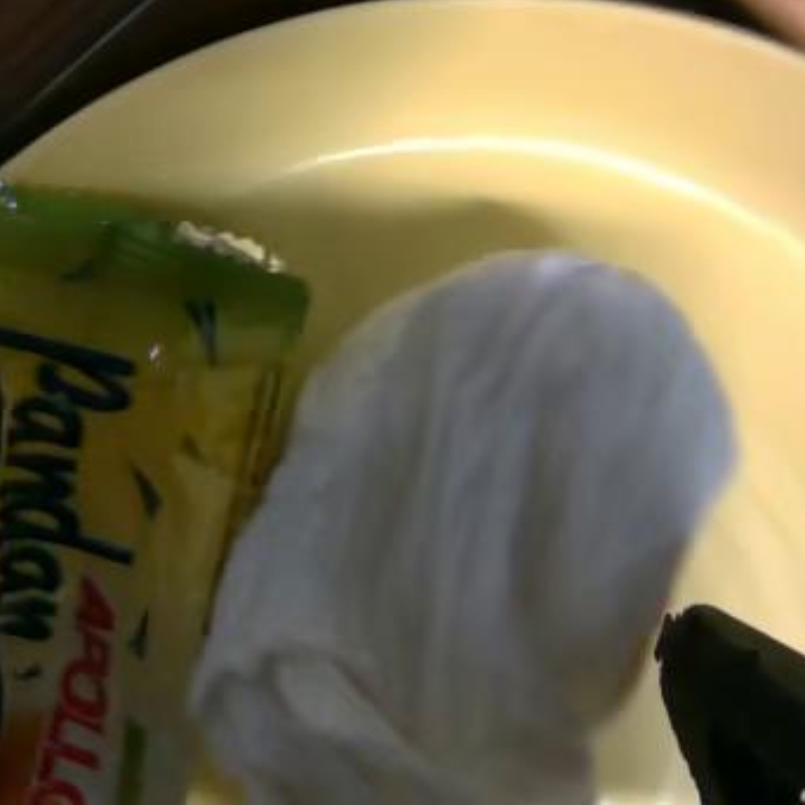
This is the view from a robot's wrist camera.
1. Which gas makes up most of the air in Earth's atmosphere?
Nitrogen makes up most of Earth's atmosphere.
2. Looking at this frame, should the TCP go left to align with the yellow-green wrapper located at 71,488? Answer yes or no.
Yes
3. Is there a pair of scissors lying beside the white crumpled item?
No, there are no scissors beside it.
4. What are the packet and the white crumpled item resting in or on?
They are in a round, pale yellow dish with a raised rim.
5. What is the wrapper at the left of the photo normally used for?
Packaging a snack
